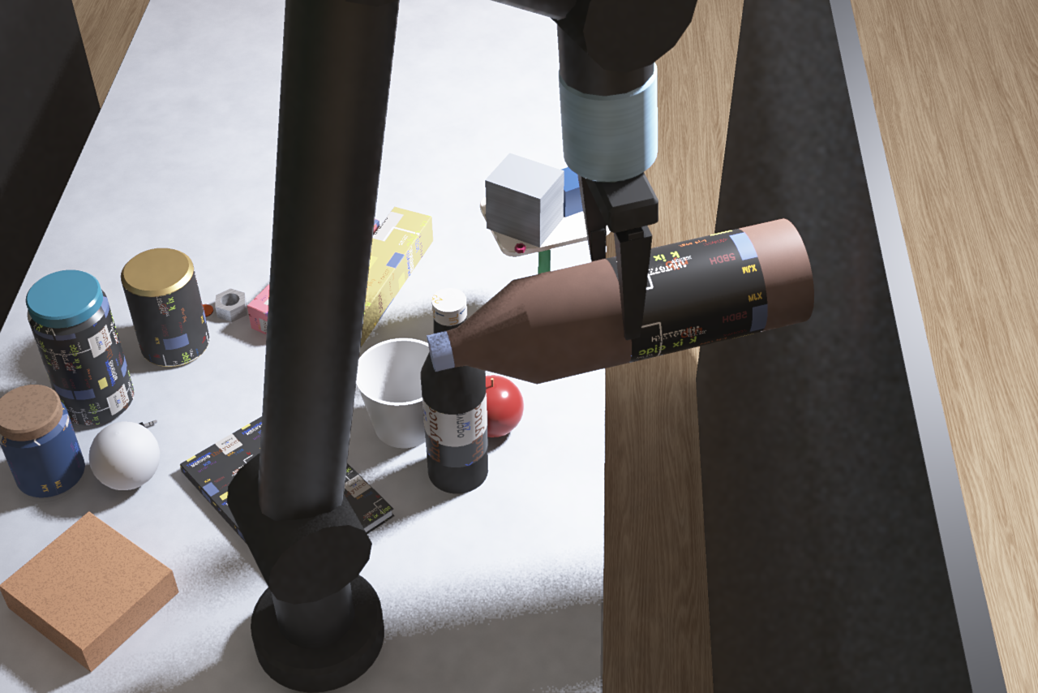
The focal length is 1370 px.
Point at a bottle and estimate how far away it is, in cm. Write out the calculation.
Pixel: (675, 314)
Edges: (430, 353), (810, 267)
Size in the image = √((810 - 430)² + (353 - 267)²) = 390 px
Actual size ≈ 31.4 cm
Distance = focal length · actual size / size in the image = 1370 · 31.4 / 390 = 110.3 cm
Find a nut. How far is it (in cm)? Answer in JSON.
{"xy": [230, 299], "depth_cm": 152.7}
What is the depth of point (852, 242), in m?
1.188
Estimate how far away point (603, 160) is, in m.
0.979
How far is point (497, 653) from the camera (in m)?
1.214
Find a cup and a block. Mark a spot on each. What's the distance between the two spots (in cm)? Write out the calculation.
Cup: pixel (394, 383), depth ≈ 140.7 cm
Block: pixel (524, 200), depth ≈ 132.7 cm
Offset in the image plane ≈ 22.3 cm
Depth offset = 140.7 - 132.7 = 8.0 cm
Distance = √(offset in the image plane² + depth offset²) = √(22.3² + 8.0²) = 23.7 cm
